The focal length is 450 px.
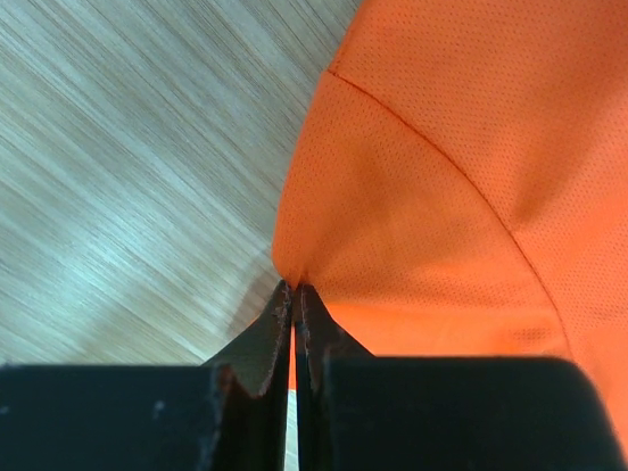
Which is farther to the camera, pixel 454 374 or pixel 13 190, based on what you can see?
pixel 13 190

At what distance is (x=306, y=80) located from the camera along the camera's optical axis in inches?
4.98

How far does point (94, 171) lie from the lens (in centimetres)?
14.7

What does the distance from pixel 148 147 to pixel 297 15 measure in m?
0.062

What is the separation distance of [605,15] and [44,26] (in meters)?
0.148

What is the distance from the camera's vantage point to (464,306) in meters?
0.166

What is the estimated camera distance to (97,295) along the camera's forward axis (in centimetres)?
18.2

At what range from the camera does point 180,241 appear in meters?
0.163

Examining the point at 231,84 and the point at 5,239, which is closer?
the point at 231,84

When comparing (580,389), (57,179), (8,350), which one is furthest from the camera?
(8,350)

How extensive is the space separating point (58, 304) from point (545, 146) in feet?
0.637

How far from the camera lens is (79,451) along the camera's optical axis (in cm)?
2.9

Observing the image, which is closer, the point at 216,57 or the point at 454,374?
the point at 454,374

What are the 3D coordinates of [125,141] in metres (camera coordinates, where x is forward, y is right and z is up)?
(0.140, -0.060, 0.030)

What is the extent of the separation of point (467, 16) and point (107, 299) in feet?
0.544

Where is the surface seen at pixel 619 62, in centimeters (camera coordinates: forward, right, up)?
(11.9, 8.1, 4.6)

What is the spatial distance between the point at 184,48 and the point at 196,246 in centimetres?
7.0

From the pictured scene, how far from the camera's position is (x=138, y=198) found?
0.153 meters

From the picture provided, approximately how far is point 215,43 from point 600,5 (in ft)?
0.325

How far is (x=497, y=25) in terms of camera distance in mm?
117

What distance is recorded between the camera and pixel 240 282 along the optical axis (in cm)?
17.4

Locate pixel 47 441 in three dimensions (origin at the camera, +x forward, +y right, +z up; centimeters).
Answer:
(3.0, -1.8, -1.4)

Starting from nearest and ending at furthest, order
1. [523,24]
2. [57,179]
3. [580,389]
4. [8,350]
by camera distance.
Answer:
[580,389] < [523,24] < [57,179] < [8,350]
